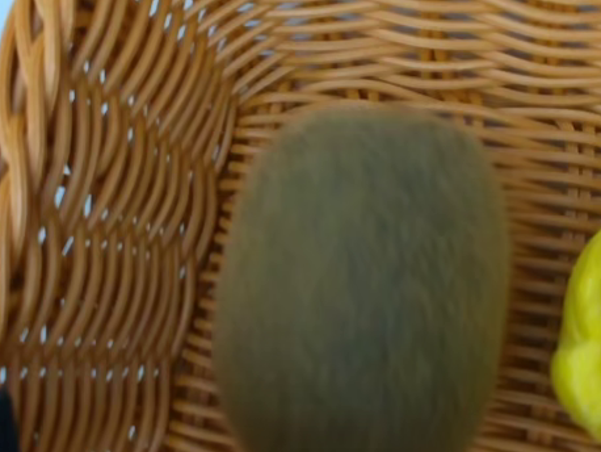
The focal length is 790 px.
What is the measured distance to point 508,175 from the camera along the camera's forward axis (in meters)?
0.20

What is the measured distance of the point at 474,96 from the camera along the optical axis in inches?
7.96

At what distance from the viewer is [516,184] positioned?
20.1 centimetres

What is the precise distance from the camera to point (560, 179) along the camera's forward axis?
0.653 ft

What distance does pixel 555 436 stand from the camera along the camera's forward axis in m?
0.19

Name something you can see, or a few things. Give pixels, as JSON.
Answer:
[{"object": "brown kiwi", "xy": [361, 302]}]

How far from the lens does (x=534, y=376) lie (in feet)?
0.63

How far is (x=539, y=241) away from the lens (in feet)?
0.65

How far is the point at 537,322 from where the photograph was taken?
0.20m
